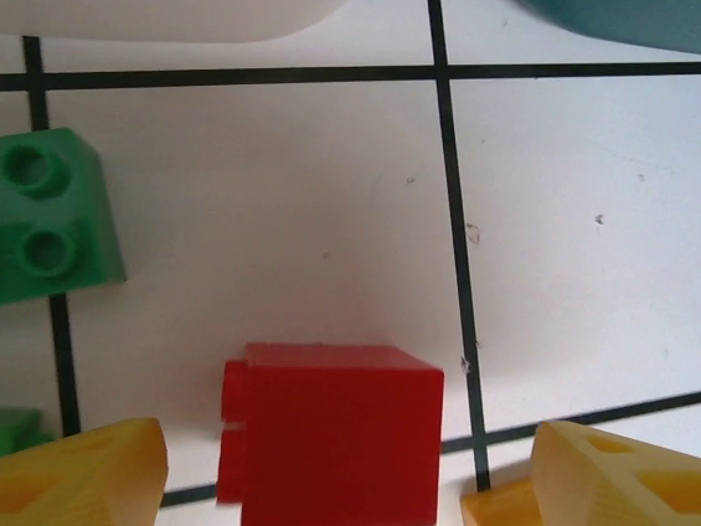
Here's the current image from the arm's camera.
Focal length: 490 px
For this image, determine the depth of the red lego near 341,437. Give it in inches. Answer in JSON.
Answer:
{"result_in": 3.6}
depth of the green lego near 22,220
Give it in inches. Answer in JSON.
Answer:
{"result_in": 3.6}
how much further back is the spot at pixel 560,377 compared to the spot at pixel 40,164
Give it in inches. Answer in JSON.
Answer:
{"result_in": 1.8}
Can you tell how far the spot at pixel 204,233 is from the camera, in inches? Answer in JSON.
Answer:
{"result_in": 4.6}
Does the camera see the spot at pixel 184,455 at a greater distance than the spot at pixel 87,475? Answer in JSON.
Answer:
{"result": true}
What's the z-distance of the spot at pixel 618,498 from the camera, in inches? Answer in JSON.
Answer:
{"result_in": 2.7}
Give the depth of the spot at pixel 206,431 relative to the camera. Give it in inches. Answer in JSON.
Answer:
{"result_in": 4.6}
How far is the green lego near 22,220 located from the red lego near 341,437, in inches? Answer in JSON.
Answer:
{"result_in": 2.9}
